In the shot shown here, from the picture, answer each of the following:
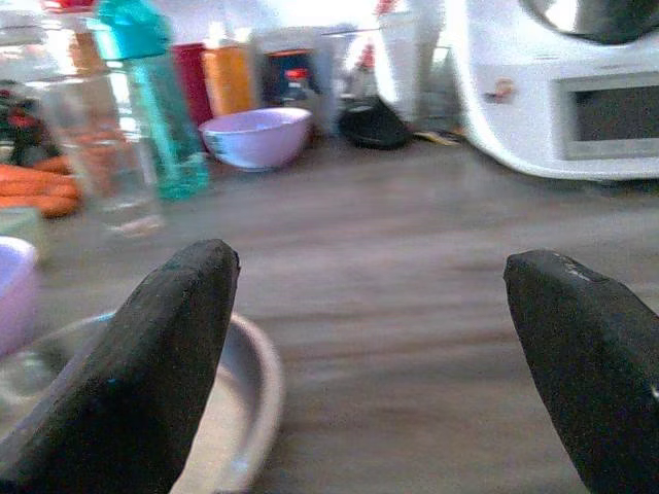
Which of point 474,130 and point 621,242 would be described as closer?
point 621,242

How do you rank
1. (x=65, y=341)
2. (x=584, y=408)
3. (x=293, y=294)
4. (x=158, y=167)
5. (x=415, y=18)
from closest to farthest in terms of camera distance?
(x=584, y=408) < (x=65, y=341) < (x=293, y=294) < (x=158, y=167) < (x=415, y=18)

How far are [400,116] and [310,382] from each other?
17.47 inches

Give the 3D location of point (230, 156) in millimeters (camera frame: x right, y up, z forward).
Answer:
(-118, 102, 505)

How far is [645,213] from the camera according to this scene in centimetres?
31.7

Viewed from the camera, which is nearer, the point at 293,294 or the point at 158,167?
the point at 293,294

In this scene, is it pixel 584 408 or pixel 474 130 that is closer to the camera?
pixel 584 408

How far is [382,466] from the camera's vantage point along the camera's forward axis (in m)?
0.161

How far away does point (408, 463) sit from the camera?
16.0 centimetres

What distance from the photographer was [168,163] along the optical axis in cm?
44.9

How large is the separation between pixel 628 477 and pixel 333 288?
21.8cm

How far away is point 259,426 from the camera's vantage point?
0.151 meters

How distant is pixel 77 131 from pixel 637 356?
1.337ft

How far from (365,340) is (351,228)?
144 mm

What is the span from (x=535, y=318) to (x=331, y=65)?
581mm

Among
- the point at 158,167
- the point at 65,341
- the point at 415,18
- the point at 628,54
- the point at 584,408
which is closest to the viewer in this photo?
the point at 584,408

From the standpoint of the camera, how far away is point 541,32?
0.392 meters

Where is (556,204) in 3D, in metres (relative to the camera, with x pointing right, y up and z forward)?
(0.192, 0.031, 0.350)

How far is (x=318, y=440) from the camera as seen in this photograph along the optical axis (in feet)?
0.568

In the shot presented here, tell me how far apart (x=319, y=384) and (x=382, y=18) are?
0.502 meters

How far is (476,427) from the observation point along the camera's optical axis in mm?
170

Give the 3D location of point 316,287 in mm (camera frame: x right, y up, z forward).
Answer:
(-8, -31, 280)

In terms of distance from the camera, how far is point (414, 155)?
1.684 feet
